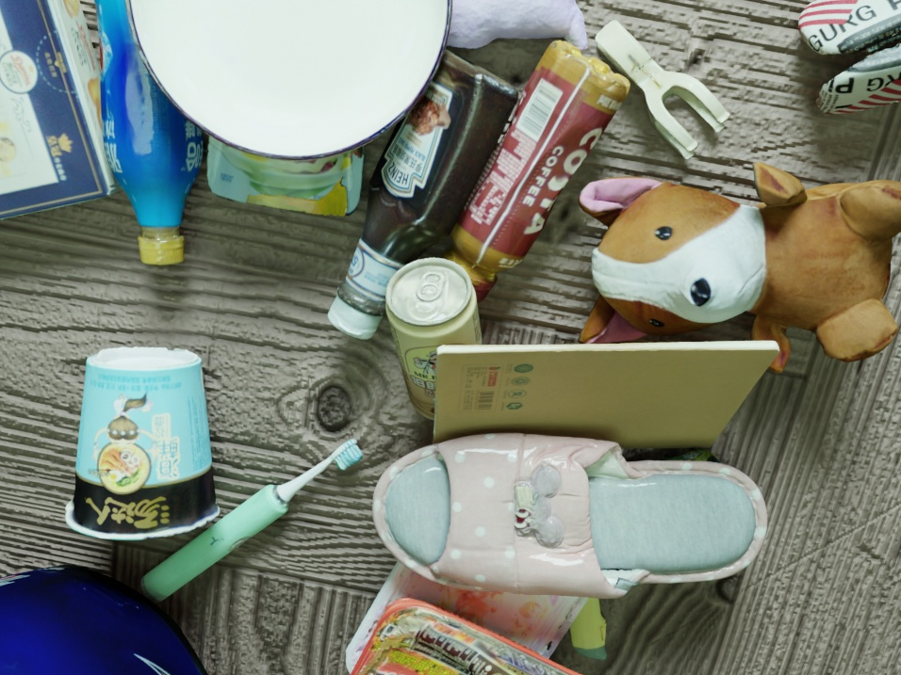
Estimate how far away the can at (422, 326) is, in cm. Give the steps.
Edges: (394, 274), (433, 417)
Actual size ≈ 10.0 cm
Apparent size = √((433 − 394)² + (417 − 274)²) = 148 px
Focal length ≈ 860 px
Distance = focal length × actual size / apparent size = 860 × 10.0 / 148 = 58.1 cm
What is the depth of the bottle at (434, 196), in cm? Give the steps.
Edges: (480, 66), (347, 334)
Actual size ≈ 19.9 cm
Apparent size = √((480 − 347)² + (334 − 66)²) = 299 px
Distance = focal length × actual size / apparent size = 860 × 19.9 / 299 = 57.2 cm
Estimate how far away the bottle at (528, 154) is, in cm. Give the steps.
Edges: (598, 57), (464, 268)
Actual size ≈ 16.4 cm
Apparent size = √((598 − 464)² + (268 − 57)²) = 250 px
Distance = focal length × actual size / apparent size = 860 × 16.4 / 250 = 56.4 cm
